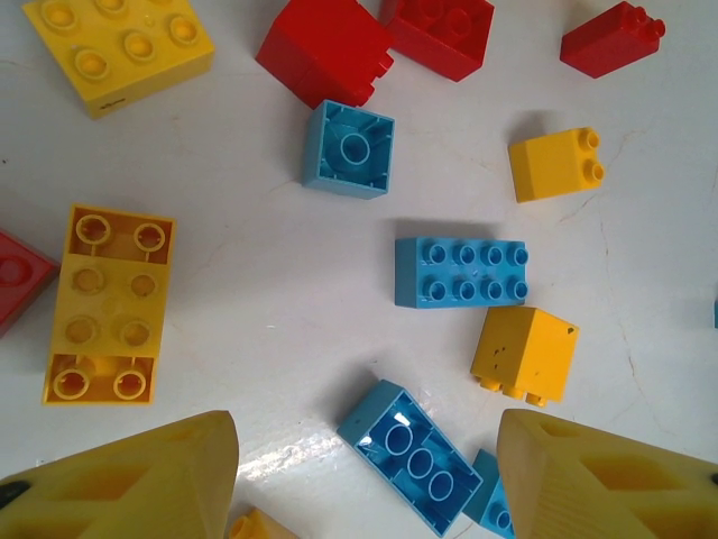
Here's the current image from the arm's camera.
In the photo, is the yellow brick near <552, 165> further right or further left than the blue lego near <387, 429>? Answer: right
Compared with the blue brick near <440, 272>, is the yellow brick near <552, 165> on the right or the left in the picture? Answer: right
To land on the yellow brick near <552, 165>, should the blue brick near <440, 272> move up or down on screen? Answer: up
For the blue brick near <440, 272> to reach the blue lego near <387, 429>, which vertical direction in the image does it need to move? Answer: down
